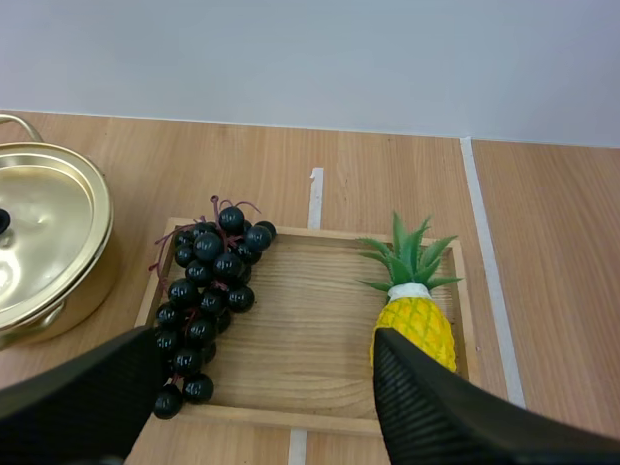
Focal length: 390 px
Estimate depth: the grapes at (206, 281). Use centimeters. Answer in JSON.
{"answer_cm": 28.4}
Which one is less deep in the scene, the toy pineapple at (415, 331) or the wooden tray at (307, 335)? Answer in JSON.
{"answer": "toy pineapple"}
Which has the larger distance to the camera, the spot at (509, 333) or the spot at (421, 140)? Answer in JSON.
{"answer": "spot at (421, 140)"}
The spot at (575, 386) vs the spot at (45, 106), which is nearer the lens? Answer in JSON.
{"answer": "spot at (575, 386)"}
How far away does the spot at (215, 131) sit from the point where this was shot? Use centimeters. Answer in JSON.
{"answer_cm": 43.9}
what is distance between the spot at (421, 140) and the spot at (7, 64)
Use centimeters. Answer in JSON.
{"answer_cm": 44.2}
